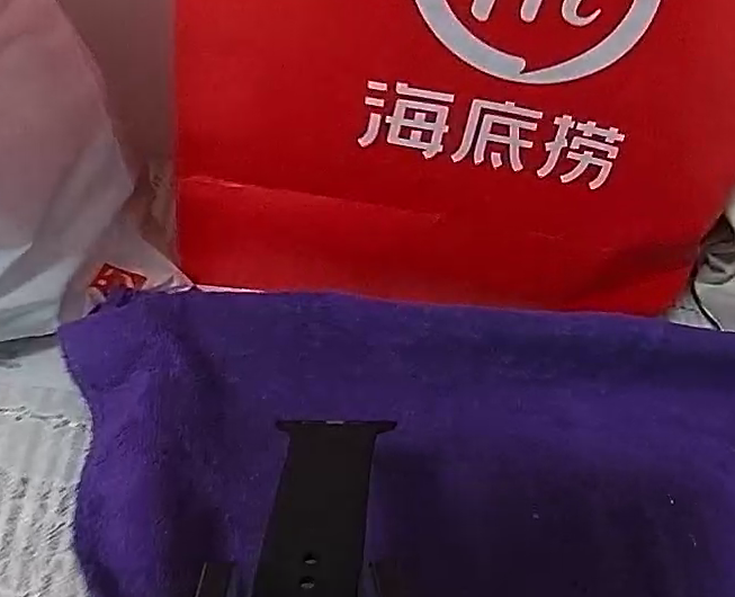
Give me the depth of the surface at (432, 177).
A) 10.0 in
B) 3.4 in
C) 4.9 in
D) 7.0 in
A)

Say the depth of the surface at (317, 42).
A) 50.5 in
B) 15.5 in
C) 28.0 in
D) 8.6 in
D)

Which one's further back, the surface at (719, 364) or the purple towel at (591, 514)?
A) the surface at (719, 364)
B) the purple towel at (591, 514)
A)

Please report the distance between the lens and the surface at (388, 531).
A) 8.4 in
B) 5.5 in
A)

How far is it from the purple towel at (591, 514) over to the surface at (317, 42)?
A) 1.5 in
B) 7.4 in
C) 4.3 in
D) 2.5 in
B)

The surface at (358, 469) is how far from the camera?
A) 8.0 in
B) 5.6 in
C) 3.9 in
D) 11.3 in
B)

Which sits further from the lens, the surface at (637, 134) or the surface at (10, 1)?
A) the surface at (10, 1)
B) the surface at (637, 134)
B)

